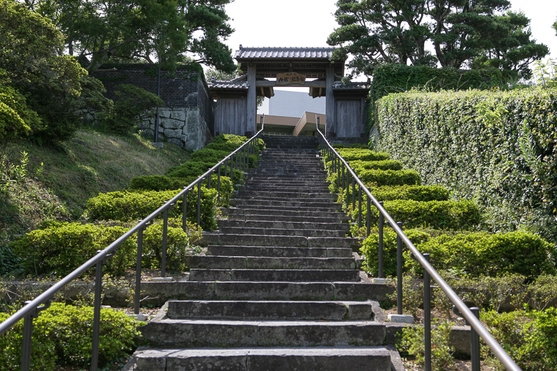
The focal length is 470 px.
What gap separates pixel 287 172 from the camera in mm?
12156

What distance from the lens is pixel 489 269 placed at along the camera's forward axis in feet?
16.8

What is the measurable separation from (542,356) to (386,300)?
5.12 feet

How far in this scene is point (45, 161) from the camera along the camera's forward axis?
8.82 m

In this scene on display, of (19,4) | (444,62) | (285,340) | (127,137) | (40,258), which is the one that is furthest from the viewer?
(444,62)

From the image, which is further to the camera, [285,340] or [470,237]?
[470,237]

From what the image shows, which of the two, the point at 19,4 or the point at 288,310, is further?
the point at 19,4

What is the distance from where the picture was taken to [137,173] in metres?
11.4

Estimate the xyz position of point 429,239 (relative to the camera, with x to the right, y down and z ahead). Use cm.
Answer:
(175, 63, 541)

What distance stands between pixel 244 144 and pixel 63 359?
8363 millimetres

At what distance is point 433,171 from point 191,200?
547cm

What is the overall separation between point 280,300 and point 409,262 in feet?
4.61

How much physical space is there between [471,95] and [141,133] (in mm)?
11825

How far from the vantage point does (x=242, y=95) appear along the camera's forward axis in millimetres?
20016

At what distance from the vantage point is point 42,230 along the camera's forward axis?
528 cm

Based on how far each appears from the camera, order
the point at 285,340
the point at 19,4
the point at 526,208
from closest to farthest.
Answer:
the point at 285,340, the point at 526,208, the point at 19,4

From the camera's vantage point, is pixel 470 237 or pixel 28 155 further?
pixel 28 155

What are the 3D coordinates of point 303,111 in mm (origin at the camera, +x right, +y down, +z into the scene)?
(2003, -5982, 38000)

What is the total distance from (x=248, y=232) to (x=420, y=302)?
306 centimetres

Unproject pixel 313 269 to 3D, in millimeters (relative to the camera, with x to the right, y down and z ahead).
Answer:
(407, 976, 5430)

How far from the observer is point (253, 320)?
14.2ft

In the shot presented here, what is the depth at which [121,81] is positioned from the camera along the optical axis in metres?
17.2

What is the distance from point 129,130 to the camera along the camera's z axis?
49.5 ft
